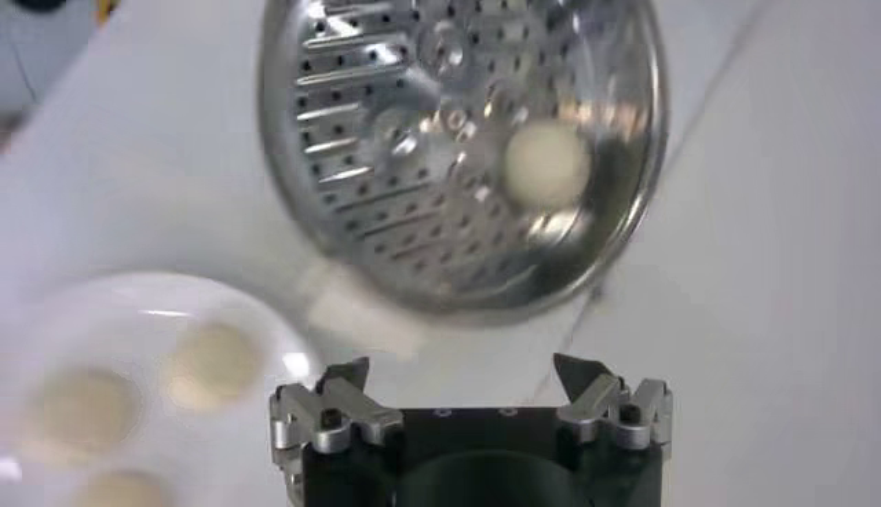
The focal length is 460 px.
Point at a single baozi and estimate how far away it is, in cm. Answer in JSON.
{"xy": [547, 159], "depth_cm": 35.7}
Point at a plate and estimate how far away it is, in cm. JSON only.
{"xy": [152, 310], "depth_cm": 41.2}
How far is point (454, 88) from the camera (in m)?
0.36
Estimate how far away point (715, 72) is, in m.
0.66
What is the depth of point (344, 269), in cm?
28.8
